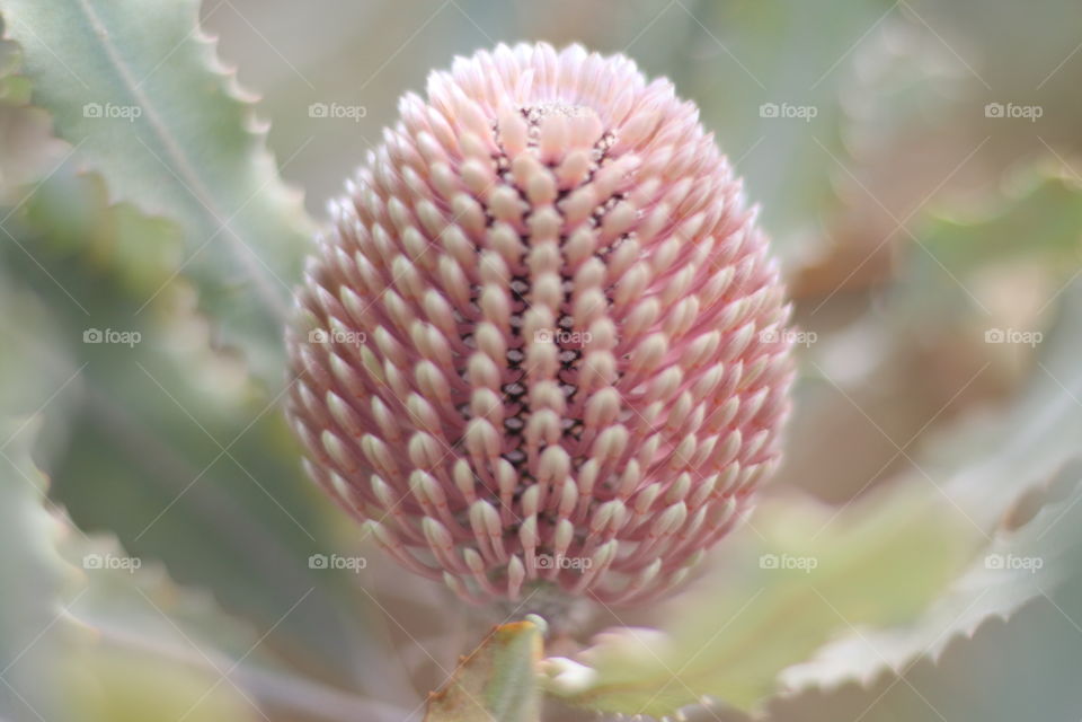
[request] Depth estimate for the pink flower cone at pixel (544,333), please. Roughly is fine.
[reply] around 25 centimetres
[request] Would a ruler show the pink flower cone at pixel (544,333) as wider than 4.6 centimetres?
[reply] yep
